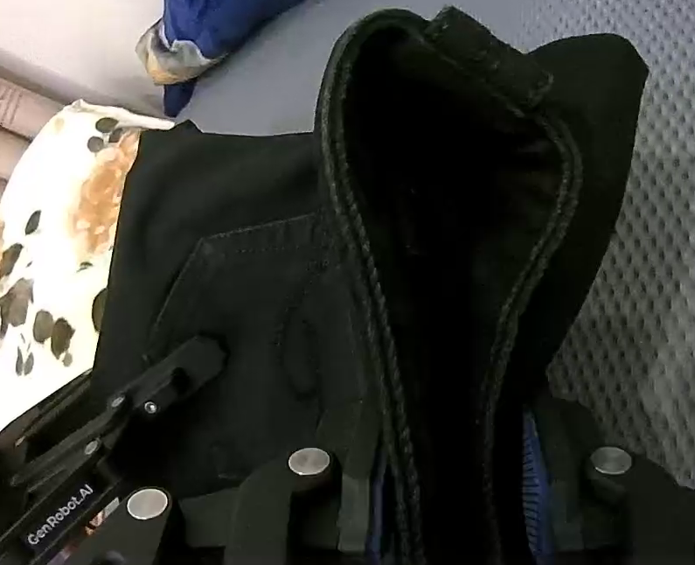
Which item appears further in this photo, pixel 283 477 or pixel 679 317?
pixel 679 317

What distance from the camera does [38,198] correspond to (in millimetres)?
716

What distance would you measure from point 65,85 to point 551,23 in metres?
1.015

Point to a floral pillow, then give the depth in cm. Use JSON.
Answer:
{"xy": [55, 239], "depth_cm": 68.2}

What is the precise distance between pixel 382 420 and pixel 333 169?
4.1cm

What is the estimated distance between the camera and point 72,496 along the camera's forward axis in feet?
0.542

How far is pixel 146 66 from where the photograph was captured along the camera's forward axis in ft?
1.922

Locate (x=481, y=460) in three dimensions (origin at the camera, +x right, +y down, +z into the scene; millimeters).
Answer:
(21, 31, 86)

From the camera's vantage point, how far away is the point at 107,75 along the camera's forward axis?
0.869m

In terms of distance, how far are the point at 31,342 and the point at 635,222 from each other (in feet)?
2.397

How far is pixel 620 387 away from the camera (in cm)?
15.8

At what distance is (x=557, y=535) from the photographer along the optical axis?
0.065 m

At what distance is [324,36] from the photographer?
372 mm

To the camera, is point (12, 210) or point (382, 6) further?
point (12, 210)

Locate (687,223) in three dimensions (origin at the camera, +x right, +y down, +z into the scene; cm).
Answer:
(10.8, -1.7, 14.8)

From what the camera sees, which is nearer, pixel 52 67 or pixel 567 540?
pixel 567 540

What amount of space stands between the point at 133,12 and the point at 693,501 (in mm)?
802

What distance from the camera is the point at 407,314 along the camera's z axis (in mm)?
86
